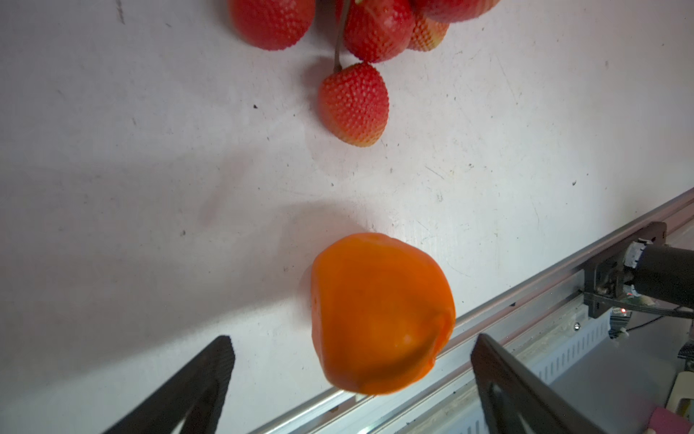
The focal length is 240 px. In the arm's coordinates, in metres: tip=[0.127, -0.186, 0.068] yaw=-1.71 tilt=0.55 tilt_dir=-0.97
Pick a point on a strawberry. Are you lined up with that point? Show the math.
Strawberry: pixel (271, 23)
Going straight down, the gripper lands at: (346, 353)
Error right in the picture ~ -0.019 m
Error up in the picture ~ 0.124 m
Picture right, in the arm's axes = (cos(yaw), sin(yaw)) = (cos(-1.71), sin(-1.71)) = (-0.139, -0.990)
Picture up, in the arm's axes = (-sin(yaw), cos(yaw)) = (0.990, -0.139)
Move = error right * picture right + error up * picture up = -0.019 * (-0.139, -0.990) + 0.124 * (0.990, -0.139) = (0.125, 0.002) m
New position = tip + move = (0.127, -0.186) + (0.125, 0.002) = (0.252, -0.184) m
Length of the move = sqrt(0.125**2 + 0.002**2) = 0.125 m
Lined up (within 0.02 m)? 0.125 >= 0.02, so no
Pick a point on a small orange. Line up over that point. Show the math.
Small orange: pixel (381, 308)
Going straight down, the gripper lands at: (346, 353)
Error right in the picture ~ 0.014 m
Error up in the picture ~ 0.015 m
Picture right, in the arm's axes = (cos(yaw), sin(yaw)) = (cos(-1.71), sin(-1.71)) = (-0.139, -0.990)
Picture up, in the arm's axes = (-sin(yaw), cos(yaw)) = (0.990, -0.139)
Move = error right * picture right + error up * picture up = 0.014 * (-0.139, -0.990) + 0.015 * (0.990, -0.139) = (0.013, -0.016) m
New position = tip + move = (0.127, -0.186) + (0.013, -0.016) = (0.140, -0.202) m
Length of the move = sqrt(0.013**2 + (-0.016)**2) = 0.021 m
Lined up to begin with (within 0.02 m)? 0.021 >= 0.02, so no
